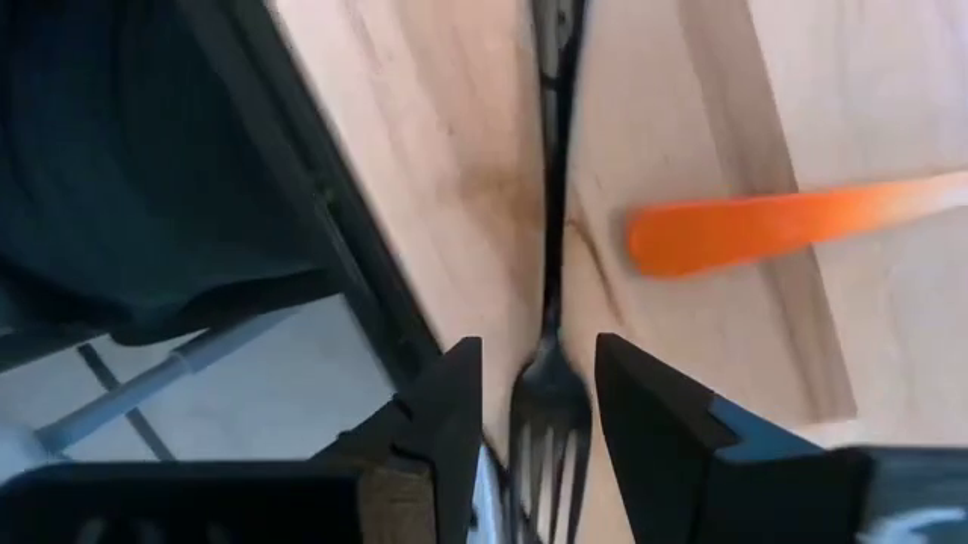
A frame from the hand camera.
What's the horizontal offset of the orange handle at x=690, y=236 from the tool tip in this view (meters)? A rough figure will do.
right: 0.03 m
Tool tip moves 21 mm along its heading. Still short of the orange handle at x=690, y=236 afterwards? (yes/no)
no
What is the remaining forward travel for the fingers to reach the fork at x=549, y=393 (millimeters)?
approximately 21 mm
